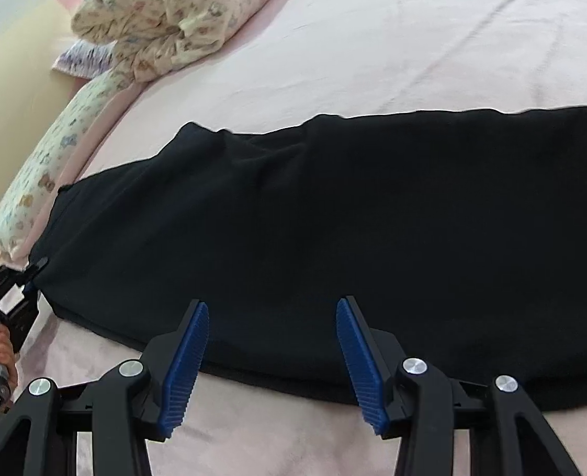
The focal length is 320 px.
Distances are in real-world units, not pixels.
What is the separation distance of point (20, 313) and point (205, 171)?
0.342 m

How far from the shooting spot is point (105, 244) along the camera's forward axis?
0.327m

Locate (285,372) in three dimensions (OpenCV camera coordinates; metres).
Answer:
(-0.004, 0.072, 0.162)

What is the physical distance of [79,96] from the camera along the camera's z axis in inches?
31.95

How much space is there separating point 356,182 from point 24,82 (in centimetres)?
128.0

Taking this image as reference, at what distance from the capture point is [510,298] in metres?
0.130

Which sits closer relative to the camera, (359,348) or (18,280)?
(359,348)

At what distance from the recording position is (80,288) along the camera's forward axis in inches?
12.15

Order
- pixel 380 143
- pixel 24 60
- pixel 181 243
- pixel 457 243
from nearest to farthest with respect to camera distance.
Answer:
pixel 457 243 < pixel 380 143 < pixel 181 243 < pixel 24 60

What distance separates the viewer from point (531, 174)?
155mm

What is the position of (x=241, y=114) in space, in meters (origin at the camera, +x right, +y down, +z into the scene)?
(-0.065, -0.159, 0.392)

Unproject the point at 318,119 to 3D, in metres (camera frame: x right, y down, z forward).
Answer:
(0.022, -0.098, 0.255)

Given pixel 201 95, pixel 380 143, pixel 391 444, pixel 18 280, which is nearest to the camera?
pixel 391 444

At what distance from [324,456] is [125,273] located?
0.250 metres

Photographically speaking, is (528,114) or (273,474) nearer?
(273,474)

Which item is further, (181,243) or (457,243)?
(181,243)

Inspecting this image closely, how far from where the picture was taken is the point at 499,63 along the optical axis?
224 millimetres

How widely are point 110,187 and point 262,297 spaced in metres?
0.317

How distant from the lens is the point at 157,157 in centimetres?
35.3

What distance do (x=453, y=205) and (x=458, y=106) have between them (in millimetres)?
111

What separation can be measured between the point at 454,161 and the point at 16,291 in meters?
0.760

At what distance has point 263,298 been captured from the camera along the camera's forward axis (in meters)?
0.207

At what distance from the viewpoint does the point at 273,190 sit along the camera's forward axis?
0.252 metres
